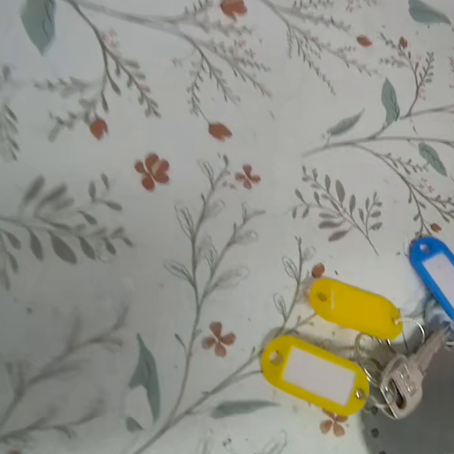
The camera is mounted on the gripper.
Prompt: Which side of the glossy yellow tag at pixel column 316, row 376, right or left from the camera's view, is farther from the metal key at pixel column 404, row 372 for a hand to reach in?
1. right
2. left
Response: 2.

Prompt: Would pushing the metal key at pixel column 404, row 372 to the left, as seen from the camera, move it toward the glossy yellow tag at pixel column 316, row 376?
1. yes
2. no
Response: 1.

